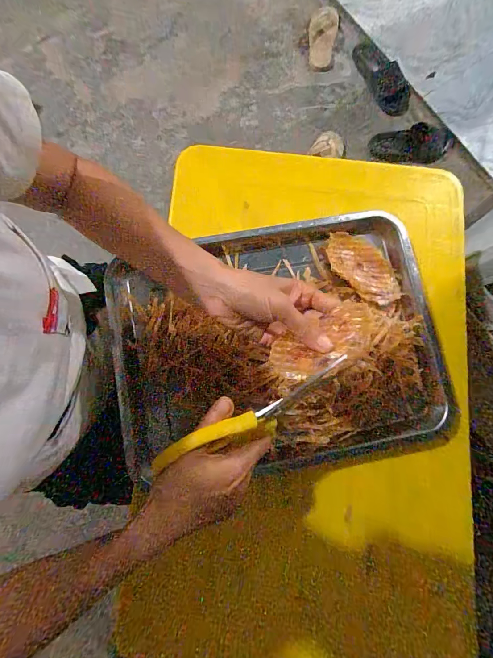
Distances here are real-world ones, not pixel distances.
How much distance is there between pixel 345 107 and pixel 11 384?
1.24 metres

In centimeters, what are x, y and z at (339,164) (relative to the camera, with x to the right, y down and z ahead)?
(13.4, -23.8, 45.2)

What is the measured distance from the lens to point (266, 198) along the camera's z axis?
0.51m

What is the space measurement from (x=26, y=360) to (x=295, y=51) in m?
1.36

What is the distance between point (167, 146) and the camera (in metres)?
0.98

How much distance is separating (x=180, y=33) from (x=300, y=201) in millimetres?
1051

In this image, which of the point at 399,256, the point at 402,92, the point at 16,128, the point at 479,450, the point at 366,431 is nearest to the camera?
the point at 16,128

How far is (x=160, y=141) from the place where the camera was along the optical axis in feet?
3.19

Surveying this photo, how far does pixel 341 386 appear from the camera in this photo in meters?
0.37

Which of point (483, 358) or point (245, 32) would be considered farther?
point (245, 32)

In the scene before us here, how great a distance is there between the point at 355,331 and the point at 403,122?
1.08 meters

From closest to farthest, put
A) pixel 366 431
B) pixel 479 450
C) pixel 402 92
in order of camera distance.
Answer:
pixel 366 431 → pixel 479 450 → pixel 402 92

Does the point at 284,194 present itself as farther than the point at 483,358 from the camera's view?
No

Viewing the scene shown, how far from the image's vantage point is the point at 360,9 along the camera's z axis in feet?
3.71

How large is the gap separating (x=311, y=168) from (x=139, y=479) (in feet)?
1.54

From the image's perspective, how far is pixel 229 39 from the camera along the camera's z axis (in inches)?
42.73

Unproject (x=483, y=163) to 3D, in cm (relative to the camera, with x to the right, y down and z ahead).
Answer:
(77.1, -54.0, 103.1)

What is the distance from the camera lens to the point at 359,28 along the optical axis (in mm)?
1137

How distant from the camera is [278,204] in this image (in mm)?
513

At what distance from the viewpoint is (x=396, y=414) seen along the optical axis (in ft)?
1.32

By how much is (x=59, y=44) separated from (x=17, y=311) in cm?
111.9

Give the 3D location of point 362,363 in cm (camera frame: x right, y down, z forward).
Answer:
(12.7, 3.7, 35.8)
